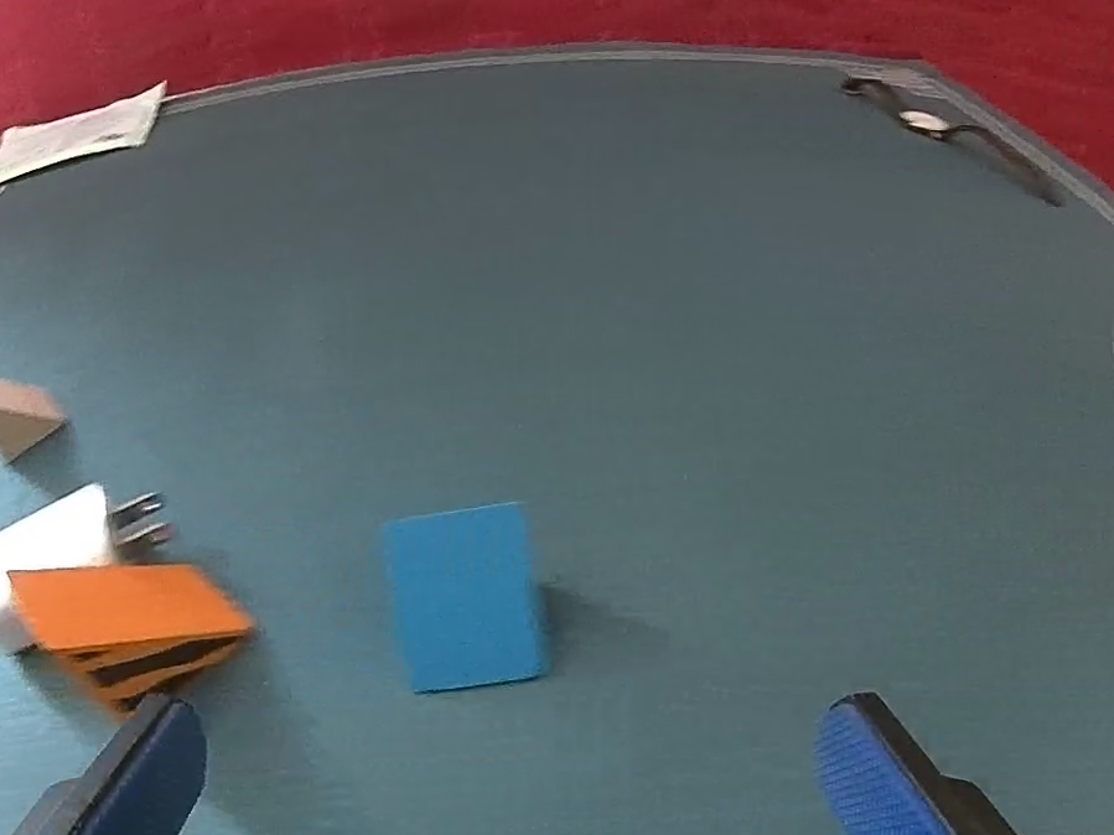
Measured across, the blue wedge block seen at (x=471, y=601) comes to 3cm.
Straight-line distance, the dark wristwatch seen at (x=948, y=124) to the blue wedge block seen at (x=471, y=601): 44cm.
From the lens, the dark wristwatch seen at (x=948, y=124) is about 39cm away.
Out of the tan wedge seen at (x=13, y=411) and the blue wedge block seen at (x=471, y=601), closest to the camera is the blue wedge block.
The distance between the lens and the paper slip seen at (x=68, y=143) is 41cm.
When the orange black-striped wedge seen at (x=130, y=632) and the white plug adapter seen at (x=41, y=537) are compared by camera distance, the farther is the white plug adapter.
